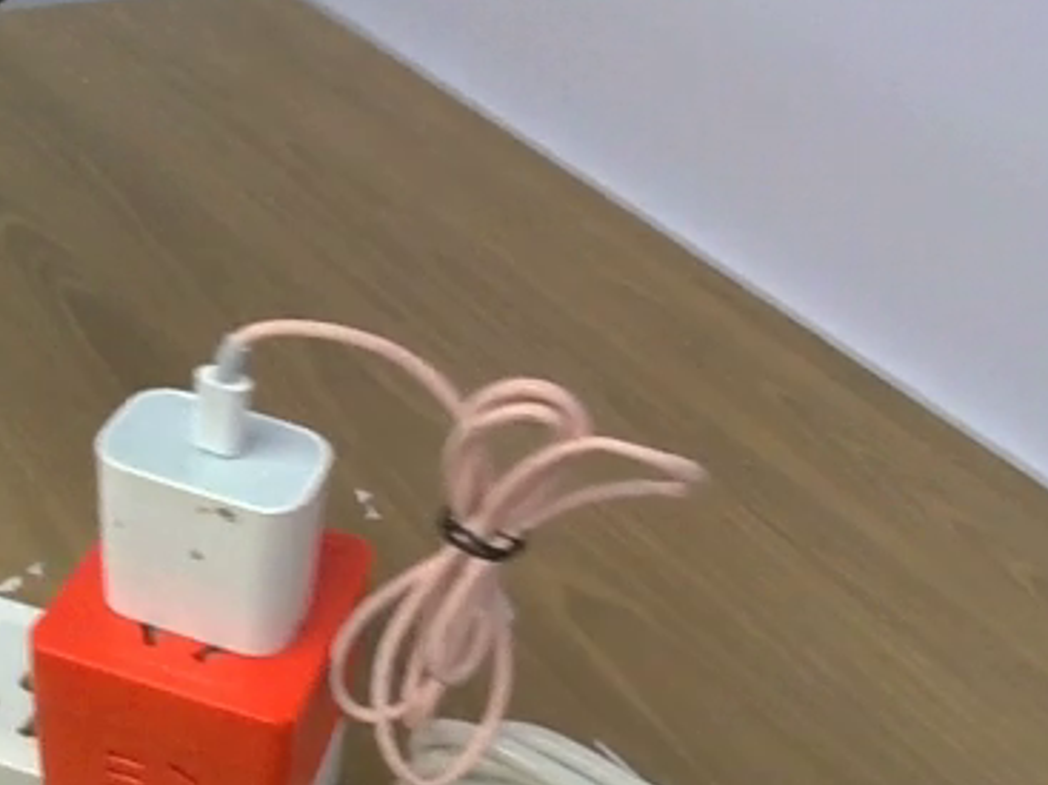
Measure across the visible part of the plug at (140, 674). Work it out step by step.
Physical span ≈ 6.7 cm
Edges: (32, 654), (338, 711)
Span in the image = √((338 - 32)² + (711 - 654)²) = 311 px
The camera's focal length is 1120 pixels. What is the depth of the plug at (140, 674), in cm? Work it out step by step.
Distance from the camera = focal length · physical span / span in the image = 1120 · 6.7 / 311 = 24.1 cm
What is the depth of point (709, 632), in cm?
38.6
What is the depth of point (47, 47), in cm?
63.9
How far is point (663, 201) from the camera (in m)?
0.618
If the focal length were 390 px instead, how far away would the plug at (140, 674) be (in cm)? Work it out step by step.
Distance from the camera = focal length · physical span / span in the image = 390 · 6.7 / 311 = 8.4 cm
